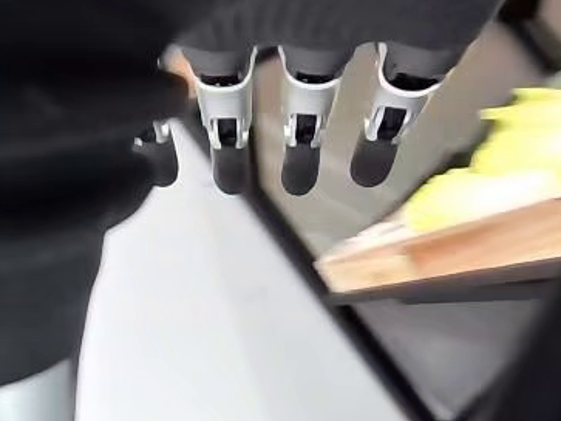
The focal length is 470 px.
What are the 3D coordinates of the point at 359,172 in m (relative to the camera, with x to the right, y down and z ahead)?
(0.031, -0.014, 0.193)

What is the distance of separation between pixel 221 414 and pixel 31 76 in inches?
26.61

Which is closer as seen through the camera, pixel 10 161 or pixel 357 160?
pixel 10 161

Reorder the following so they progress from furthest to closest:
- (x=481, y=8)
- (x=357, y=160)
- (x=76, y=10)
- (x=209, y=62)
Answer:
(x=357, y=160), (x=209, y=62), (x=481, y=8), (x=76, y=10)

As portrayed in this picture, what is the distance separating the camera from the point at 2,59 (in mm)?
47

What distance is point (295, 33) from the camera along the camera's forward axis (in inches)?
3.27

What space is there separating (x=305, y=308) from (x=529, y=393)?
0.706m

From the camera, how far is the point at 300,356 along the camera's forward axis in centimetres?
75.1

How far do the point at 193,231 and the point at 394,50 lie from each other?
64.2 centimetres

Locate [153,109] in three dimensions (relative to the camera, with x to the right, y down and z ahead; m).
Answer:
(-0.017, -0.013, 0.061)

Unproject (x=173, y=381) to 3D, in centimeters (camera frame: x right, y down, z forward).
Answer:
(-15.0, 24.2, 63.0)

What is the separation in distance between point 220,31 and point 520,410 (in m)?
0.092

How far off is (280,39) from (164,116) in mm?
30

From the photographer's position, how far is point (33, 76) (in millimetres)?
49

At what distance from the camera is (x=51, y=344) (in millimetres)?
66

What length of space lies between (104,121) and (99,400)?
2.024 ft

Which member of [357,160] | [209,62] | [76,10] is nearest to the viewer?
[76,10]

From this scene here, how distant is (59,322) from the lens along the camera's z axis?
0.213 feet

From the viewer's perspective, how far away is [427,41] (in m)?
0.090

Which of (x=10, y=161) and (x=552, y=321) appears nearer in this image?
(x=10, y=161)

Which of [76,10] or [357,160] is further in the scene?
[357,160]

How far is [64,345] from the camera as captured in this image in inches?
2.67

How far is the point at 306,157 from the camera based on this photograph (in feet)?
0.628
